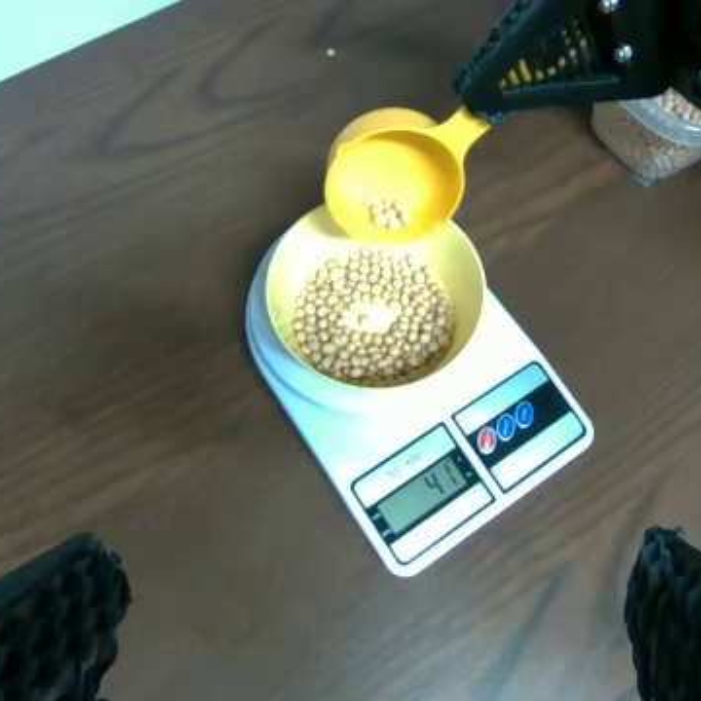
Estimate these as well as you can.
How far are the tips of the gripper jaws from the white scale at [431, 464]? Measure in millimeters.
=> 282
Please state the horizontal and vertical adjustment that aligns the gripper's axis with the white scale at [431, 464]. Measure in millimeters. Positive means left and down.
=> [-28, 152]
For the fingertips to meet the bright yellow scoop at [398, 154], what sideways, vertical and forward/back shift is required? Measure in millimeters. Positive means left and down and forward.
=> [-7, -26, 226]
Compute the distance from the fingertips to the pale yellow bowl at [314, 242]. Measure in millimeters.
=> 297
